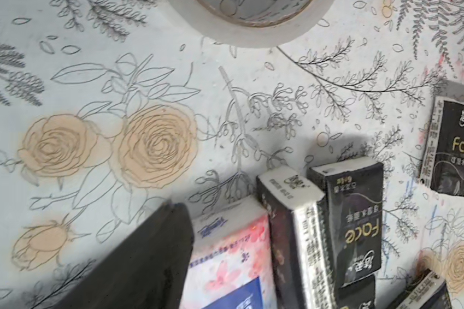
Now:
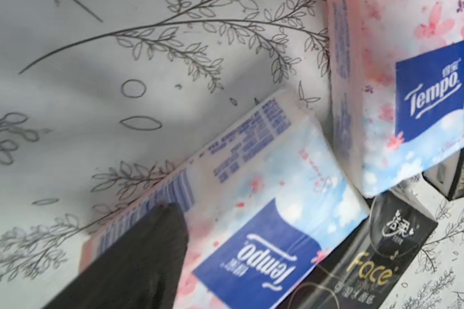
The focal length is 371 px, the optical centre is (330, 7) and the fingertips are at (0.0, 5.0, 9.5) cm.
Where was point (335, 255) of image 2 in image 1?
out of view
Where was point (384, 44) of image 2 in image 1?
[182, 302]
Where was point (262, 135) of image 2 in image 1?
out of view
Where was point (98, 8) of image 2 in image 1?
out of view
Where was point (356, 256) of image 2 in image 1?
out of view
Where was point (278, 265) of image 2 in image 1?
out of view
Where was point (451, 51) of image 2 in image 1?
[242, 291]
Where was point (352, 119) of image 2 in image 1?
out of view
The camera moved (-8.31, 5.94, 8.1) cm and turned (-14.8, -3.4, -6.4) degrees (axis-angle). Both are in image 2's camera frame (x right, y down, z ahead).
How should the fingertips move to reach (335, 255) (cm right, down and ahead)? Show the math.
Match in image 1: out of view, so can't triangulate
Depth: about 13.8 cm
Right of the camera: about 0.2 cm
Down from the camera: about 8.7 cm
From the fingertips = (right, down, depth) - fingertips = (0.2, 8.7, 13.8) - (0.0, 5.0, 9.5) = (0.2, 3.7, 4.3) cm
Between the fingers? no
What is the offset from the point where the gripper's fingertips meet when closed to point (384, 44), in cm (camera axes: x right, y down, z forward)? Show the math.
Match in image 1: (182, 302)
Lens distortion: small
Without the rotation = (182, 302) rotated by (14.8, 3.4, 6.4) degrees = (204, 152)
Parallax in x = 204 - 384 = -180 px
Pixels from centre = 204 - 330 = -126 px
Depth = (focal length * move right - pixels from centre * move ahead) / parallax = (371 * (-8.31) - (-126) * 8.1) / (-180) = (-3083.01 - (-1020.6)) / (-180) = -2062.41 / (-180) = 11.5 cm
Right of the camera = (x - centre x) * depth / focal length = (384 - 330) * 11.5 / 371 = 1.7 cm
Down from the camera = (y - centre y) * depth / focal length = (44 - 7) * 11.5 / 371 = 1.1 cm
From the fingertips = (right, down, depth) - fingertips = (1.7, 1.1, 11.5) - (0.0, 5.0, 9.5) = (1.7, -3.9, 2.0) cm
Between the fingers? no
